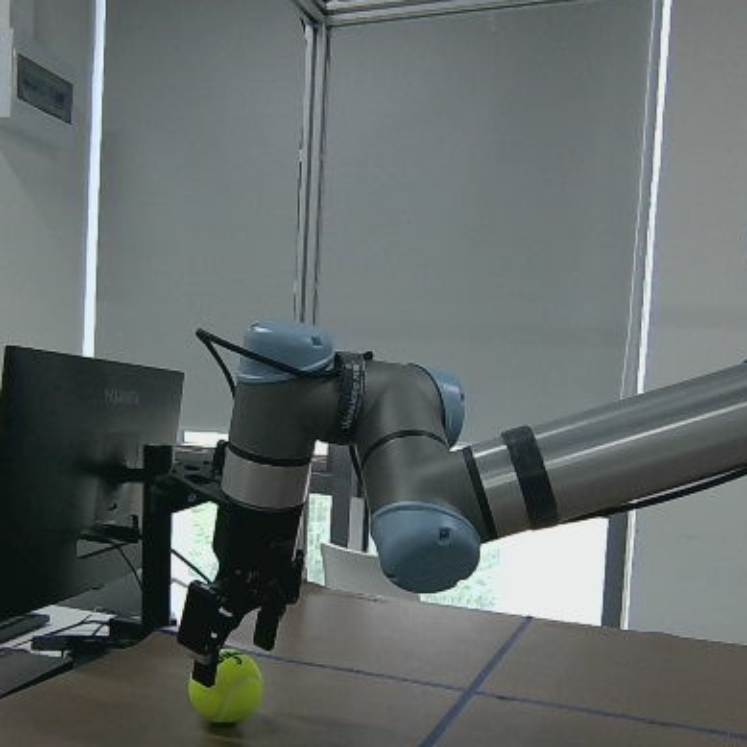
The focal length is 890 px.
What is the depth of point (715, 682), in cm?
104.5
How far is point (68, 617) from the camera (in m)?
1.491
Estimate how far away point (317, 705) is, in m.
0.883
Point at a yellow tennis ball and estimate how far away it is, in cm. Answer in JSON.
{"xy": [225, 703], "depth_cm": 80.4}
